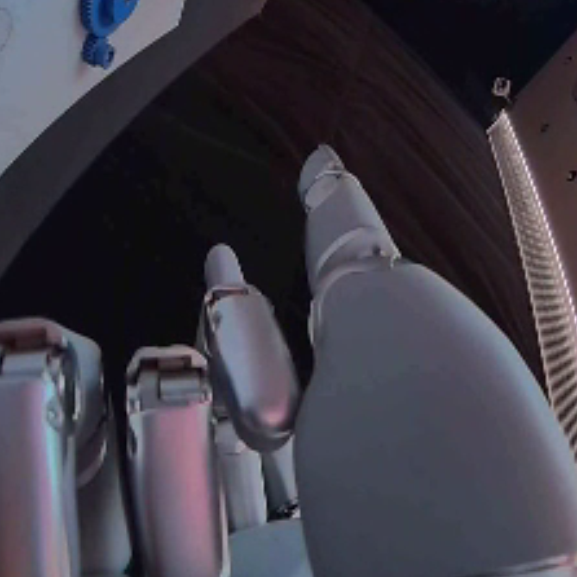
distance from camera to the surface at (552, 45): 93.5 inches
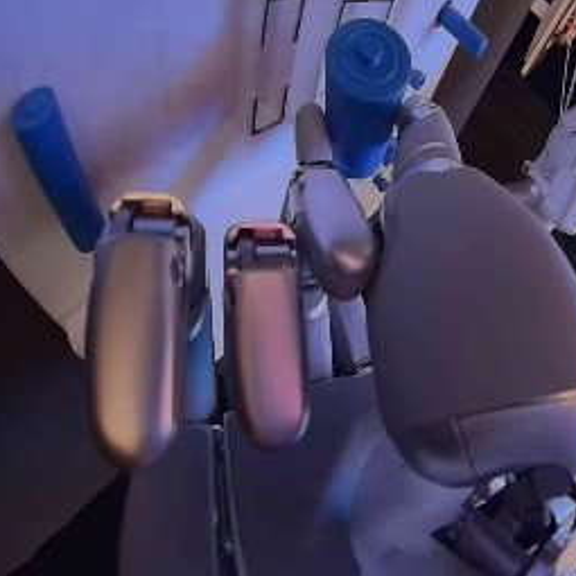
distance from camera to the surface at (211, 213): 6.8 inches
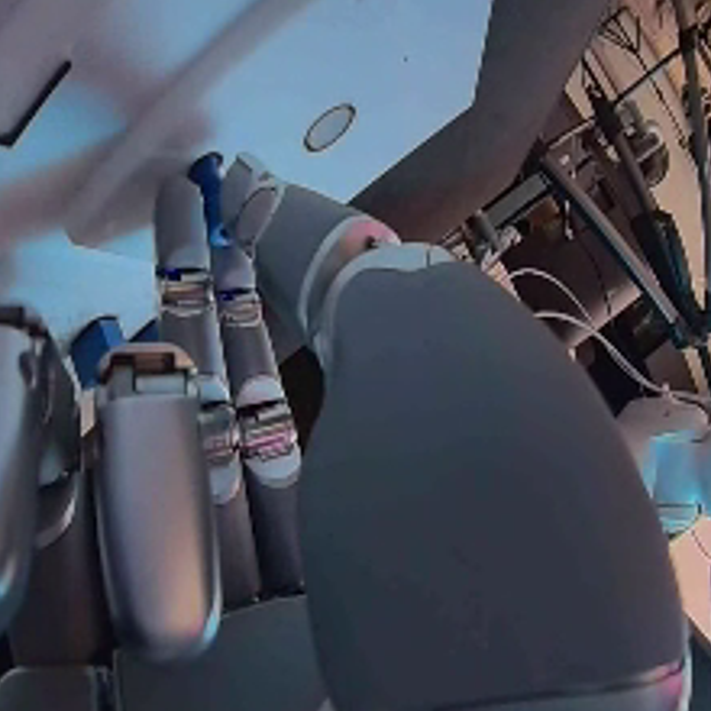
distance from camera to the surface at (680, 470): 15.5 inches
